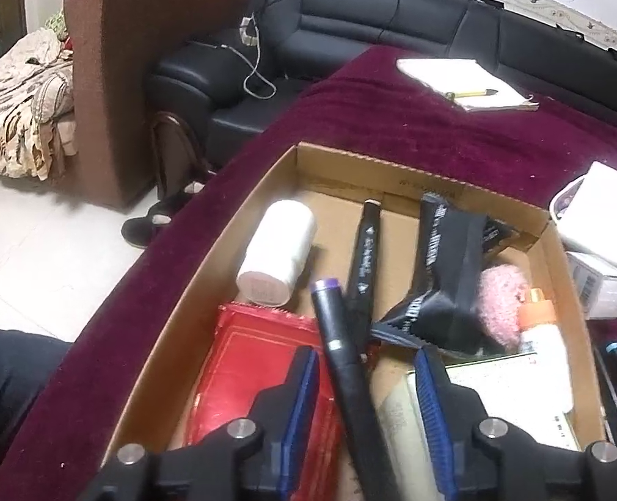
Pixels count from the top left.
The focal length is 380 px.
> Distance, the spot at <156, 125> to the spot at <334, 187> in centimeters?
120.7
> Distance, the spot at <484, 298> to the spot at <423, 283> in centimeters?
3.8
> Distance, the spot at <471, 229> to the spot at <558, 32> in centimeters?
159.2
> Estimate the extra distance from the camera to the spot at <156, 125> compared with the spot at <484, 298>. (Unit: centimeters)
106.4
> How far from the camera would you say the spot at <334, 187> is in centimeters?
28.4
